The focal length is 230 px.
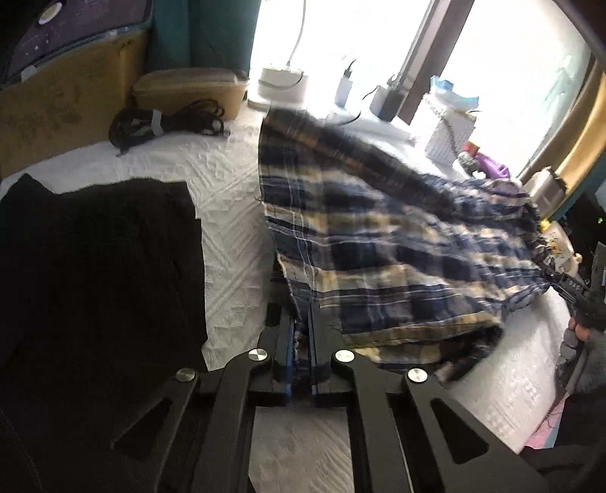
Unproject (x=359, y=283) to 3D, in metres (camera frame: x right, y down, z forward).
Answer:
(0.038, 0.021, 0.148)

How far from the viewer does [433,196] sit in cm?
21.8

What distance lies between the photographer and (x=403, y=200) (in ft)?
0.694

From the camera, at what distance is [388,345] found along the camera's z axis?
0.131m

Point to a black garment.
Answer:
(94, 272)

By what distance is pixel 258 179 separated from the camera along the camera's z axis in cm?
21.5

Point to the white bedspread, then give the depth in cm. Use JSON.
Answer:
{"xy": [227, 227], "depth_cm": 17.3}

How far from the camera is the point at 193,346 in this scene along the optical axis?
0.111m

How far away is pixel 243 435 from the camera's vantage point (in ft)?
0.151

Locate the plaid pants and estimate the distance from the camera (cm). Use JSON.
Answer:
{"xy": [379, 243], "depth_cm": 16.5}

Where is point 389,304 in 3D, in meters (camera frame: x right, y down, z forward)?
(0.057, 0.034, 0.141)

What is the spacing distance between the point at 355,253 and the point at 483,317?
0.118 meters

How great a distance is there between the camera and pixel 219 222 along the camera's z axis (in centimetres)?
17.3

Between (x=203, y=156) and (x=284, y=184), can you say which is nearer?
(x=284, y=184)

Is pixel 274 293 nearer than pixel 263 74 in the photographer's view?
Yes

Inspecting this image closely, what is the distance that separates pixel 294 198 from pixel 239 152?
11.5cm

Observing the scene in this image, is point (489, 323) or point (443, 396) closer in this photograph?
point (443, 396)

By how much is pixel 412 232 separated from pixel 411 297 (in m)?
0.066

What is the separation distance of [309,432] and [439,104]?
0.493m

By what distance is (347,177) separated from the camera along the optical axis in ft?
0.658
